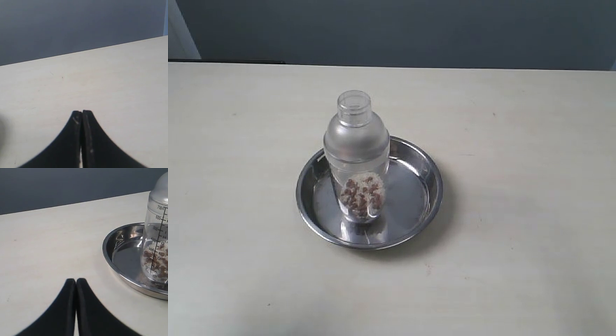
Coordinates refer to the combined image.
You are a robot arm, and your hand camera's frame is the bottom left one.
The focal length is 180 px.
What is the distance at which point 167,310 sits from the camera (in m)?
0.306

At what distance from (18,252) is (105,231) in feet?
0.810

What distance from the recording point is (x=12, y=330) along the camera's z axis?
278 millimetres

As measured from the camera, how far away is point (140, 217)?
0.573 meters

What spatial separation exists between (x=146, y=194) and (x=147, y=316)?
1.877 feet

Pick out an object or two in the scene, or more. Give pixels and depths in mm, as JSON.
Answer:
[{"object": "steel dish", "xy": [122, 243], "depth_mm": 445}]

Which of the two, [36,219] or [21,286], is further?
[36,219]

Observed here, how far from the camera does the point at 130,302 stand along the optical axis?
1.045 ft

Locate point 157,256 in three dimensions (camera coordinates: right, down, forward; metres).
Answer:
(0.127, 0.007, 0.318)

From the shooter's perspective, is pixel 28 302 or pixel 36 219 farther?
pixel 36 219

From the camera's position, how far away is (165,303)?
317mm

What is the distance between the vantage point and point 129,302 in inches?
12.54

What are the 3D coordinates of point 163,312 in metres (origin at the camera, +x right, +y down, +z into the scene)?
(0.129, 0.097, 0.304)

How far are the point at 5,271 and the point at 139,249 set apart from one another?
0.314m

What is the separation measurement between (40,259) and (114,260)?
0.172 metres

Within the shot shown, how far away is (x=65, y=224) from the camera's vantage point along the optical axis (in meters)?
0.552

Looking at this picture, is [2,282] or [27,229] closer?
[2,282]

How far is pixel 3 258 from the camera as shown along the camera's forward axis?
0.424m
